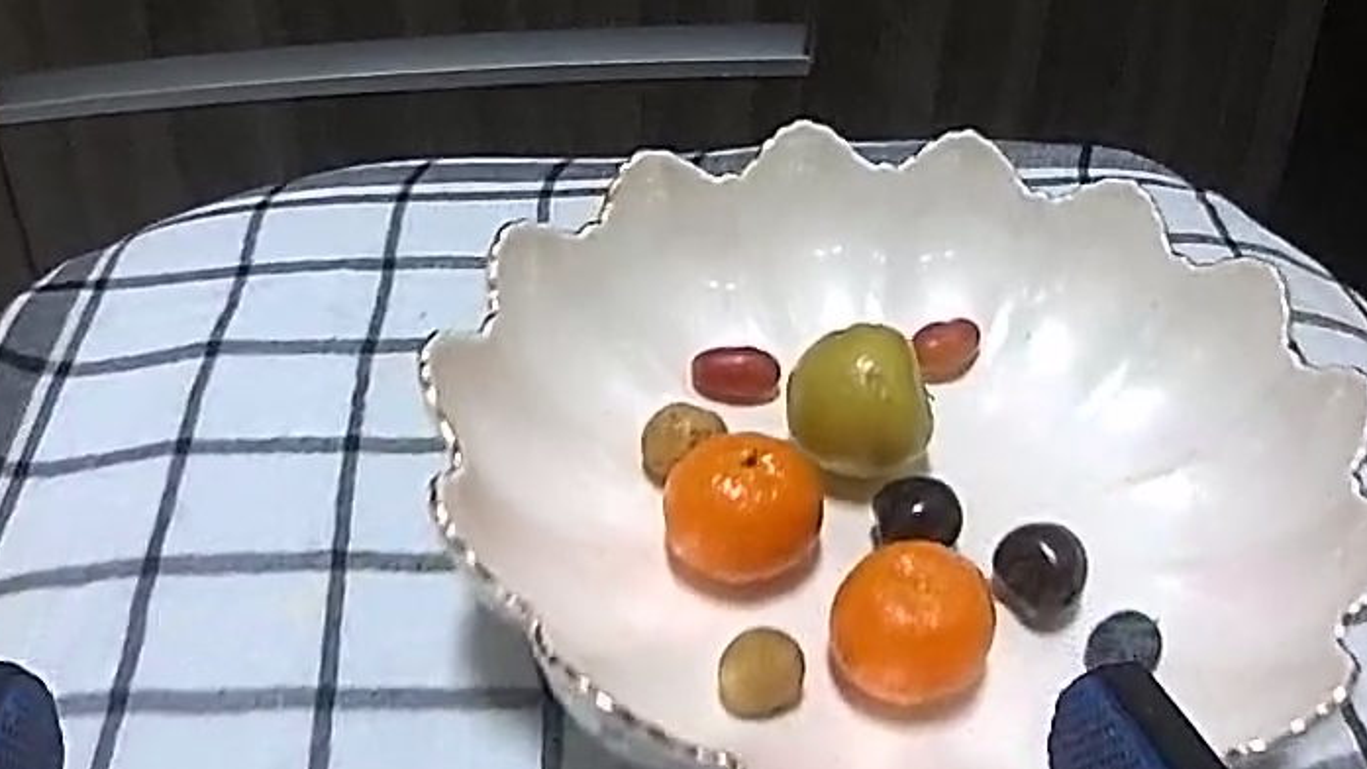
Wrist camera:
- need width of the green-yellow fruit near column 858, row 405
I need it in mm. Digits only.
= 43
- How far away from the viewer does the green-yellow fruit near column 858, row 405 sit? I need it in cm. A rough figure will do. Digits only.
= 35
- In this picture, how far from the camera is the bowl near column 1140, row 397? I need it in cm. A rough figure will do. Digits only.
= 38
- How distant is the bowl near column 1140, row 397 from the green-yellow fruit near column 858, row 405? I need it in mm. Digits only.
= 115
